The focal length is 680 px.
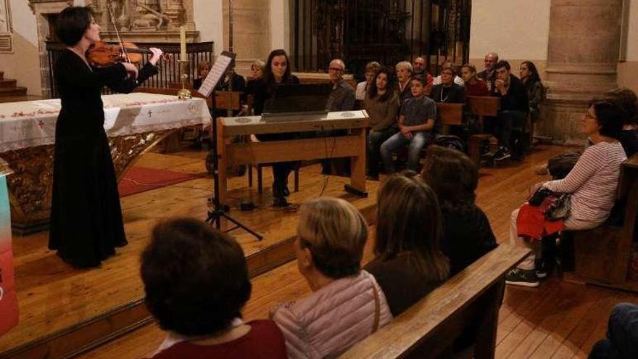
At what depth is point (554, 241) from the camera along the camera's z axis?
168 inches

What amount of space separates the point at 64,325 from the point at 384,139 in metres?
4.29

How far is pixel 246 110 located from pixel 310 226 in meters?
5.33

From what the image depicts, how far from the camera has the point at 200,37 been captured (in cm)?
1185

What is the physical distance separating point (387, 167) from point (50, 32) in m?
9.49

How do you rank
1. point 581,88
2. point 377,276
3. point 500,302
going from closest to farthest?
1. point 377,276
2. point 500,302
3. point 581,88

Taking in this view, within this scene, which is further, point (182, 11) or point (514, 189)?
point (182, 11)

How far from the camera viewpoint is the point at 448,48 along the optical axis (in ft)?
39.6

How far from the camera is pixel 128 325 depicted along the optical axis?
3430mm

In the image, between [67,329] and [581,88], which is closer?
[67,329]

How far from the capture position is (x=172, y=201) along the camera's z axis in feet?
17.8

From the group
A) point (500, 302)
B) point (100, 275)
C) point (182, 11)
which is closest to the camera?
point (500, 302)

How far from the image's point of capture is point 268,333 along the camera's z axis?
5.07 ft

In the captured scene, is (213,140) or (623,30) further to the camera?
(623,30)

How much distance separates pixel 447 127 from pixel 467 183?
4.37 m

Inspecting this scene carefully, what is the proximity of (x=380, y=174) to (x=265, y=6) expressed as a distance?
17.2 feet

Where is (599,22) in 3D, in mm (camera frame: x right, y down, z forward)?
(3402, -1910, 8273)

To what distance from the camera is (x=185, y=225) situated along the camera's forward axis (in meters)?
1.52

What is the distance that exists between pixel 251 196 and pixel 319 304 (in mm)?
3817

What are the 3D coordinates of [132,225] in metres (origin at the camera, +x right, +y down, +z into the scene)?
(-1.29, 0.31, 4.70)

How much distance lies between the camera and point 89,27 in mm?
3666

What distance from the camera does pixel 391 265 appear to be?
7.01 ft

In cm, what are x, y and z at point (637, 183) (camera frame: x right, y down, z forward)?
(179, 2, 384)
